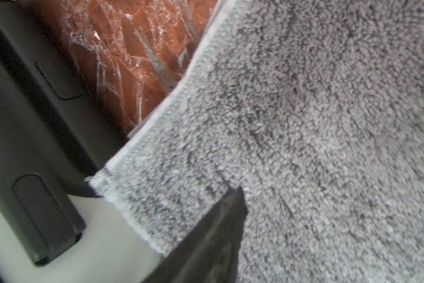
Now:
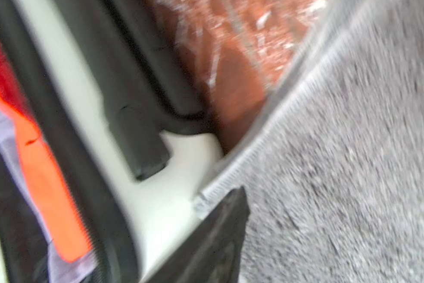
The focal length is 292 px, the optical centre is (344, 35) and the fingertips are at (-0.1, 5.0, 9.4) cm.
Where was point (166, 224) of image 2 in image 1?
out of view
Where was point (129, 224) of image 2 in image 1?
out of view
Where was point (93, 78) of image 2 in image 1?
out of view
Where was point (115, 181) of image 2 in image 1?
[11, 271]
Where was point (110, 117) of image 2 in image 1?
out of view
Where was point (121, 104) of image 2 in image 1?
[18, 174]
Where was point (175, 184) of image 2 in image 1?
[94, 255]
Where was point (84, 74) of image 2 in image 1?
out of view
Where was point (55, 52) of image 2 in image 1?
out of view
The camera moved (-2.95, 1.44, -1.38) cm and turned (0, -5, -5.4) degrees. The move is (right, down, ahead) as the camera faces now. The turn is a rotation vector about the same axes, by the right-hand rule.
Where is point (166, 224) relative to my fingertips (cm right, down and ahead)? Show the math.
Same point in image 1: out of view, so can't triangulate
Depth ≈ 19.4 cm
Right of the camera ≈ -11.8 cm
Down from the camera ≈ 11.7 cm
Offset = (right, down, depth) - fingertips = (-11.8, 11.7, 19.4) - (-0.1, 5.0, 9.4) = (-11.7, 6.7, 10.0) cm
Between the fingers? no
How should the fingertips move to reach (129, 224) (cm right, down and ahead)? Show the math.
Same point in image 1: out of view, so can't triangulate
Depth ≈ 17.7 cm
Right of the camera ≈ -13.0 cm
Down from the camera ≈ 10.7 cm
Offset = (right, down, depth) - fingertips = (-13.0, 10.7, 17.7) - (-0.1, 5.0, 9.4) = (-12.9, 5.7, 8.3) cm
Between the fingers? no
